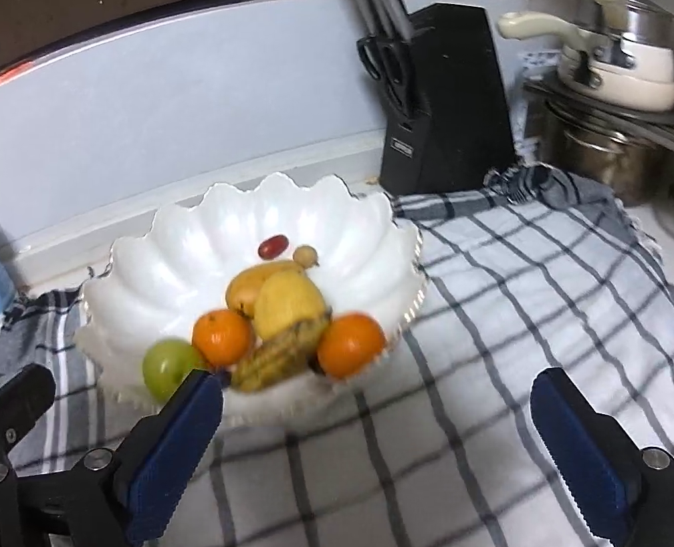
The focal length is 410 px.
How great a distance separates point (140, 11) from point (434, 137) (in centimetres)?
36.3

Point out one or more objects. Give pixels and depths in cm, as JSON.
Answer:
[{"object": "black knife block", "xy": [450, 104], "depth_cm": 39.8}, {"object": "white wavy bowl", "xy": [182, 256], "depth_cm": 39.5}]

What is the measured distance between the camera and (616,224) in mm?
397

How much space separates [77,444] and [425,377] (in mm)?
286

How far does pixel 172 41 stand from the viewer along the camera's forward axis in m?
0.363

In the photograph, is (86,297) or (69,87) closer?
(86,297)

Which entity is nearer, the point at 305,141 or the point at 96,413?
the point at 96,413

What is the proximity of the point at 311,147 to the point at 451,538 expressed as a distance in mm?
447

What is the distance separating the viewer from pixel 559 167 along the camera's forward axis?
478mm

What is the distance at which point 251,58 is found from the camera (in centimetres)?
40.9

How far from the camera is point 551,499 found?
206 mm

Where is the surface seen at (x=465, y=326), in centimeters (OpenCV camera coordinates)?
(10.6, 4.5, 32.9)

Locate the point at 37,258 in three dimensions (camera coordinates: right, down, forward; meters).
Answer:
(-0.377, -0.014, 0.418)

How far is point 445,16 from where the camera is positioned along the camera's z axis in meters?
0.357

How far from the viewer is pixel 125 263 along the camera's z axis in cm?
35.4

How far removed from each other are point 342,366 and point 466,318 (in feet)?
0.450

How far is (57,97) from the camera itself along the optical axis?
1.122 feet

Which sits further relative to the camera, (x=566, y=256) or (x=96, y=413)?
(x=566, y=256)
